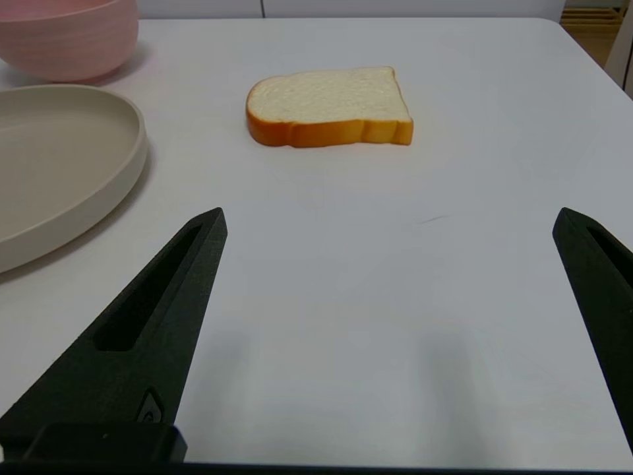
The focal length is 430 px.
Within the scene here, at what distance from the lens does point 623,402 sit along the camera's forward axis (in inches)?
3.37

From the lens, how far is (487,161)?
0.305m

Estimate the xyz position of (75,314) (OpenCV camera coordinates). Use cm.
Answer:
(-12.3, 4.0, 22.7)

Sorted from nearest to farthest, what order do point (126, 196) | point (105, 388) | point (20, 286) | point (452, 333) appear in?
point (105, 388) < point (452, 333) < point (20, 286) < point (126, 196)

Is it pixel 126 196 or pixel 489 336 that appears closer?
pixel 489 336

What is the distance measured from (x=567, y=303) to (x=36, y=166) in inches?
14.00

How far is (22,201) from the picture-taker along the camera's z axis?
291mm

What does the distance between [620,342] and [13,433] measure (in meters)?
0.114

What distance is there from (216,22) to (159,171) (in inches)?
13.52

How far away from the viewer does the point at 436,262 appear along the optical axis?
23.6cm

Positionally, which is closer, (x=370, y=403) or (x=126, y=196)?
(x=370, y=403)

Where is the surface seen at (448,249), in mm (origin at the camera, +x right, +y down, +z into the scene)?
(77, 7, 243)

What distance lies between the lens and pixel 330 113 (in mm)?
326

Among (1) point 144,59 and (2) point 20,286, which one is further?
(1) point 144,59

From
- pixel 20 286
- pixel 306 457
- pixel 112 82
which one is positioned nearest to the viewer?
pixel 306 457

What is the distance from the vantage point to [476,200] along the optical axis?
0.272m

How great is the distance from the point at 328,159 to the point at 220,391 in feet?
0.612

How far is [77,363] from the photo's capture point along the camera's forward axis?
79 mm

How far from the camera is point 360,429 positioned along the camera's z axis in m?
0.173

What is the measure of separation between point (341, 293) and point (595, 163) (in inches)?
8.70

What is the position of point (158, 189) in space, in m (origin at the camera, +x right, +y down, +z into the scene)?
(-0.108, -0.033, 0.303)

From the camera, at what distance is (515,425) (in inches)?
6.58

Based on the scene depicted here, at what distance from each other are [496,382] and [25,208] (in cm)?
29.6
